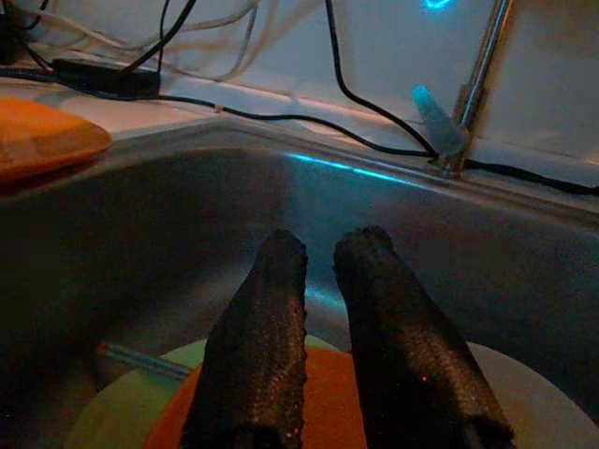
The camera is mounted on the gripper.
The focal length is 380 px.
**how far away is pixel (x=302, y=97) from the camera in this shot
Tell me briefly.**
Estimated at 475 mm.

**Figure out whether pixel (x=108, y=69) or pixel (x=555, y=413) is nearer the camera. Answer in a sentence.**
Pretty sure it's pixel (x=555, y=413).

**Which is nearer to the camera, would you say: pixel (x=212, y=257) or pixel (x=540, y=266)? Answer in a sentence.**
Pretty sure it's pixel (x=540, y=266).

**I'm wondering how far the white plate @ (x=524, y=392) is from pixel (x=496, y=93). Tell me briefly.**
Estimated: 289 mm.

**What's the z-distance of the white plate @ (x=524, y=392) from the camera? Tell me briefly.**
Close to 291 mm.

